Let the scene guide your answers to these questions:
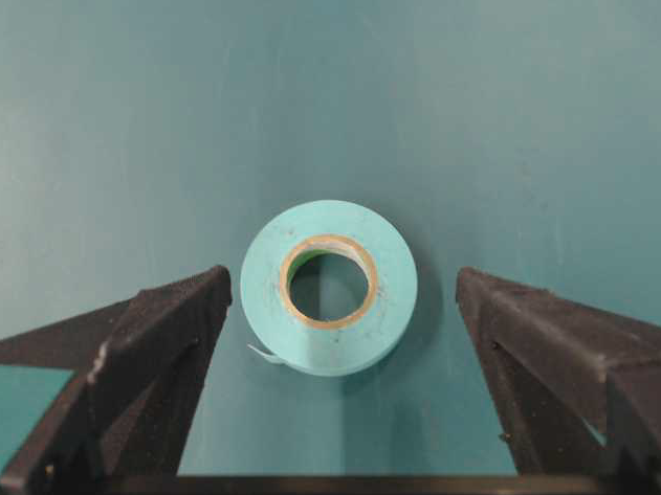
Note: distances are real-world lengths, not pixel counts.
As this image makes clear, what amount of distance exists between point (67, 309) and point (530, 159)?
15.9cm

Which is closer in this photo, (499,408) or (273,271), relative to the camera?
(499,408)

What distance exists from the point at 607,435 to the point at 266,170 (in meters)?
0.162

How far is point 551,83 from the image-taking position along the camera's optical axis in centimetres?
23.8

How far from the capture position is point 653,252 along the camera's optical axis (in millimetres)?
216

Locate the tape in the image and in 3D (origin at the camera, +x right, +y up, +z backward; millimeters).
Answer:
(330,288), at (0, -13, -216)

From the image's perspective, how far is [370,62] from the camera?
0.799 ft

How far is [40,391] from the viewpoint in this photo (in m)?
0.082

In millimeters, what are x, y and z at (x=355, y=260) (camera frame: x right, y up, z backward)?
(8, -4, -213)

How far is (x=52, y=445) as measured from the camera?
0.255ft

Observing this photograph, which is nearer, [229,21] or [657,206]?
[657,206]

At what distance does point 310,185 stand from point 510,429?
123 mm

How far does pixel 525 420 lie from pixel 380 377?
0.285ft

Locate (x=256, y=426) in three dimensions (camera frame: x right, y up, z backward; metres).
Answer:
(-0.022, -0.053, -0.202)

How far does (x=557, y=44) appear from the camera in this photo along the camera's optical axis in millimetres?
243

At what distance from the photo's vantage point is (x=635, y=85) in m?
0.236

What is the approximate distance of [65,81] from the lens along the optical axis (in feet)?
0.807

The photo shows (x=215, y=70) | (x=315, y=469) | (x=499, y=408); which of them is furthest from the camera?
(x=215, y=70)
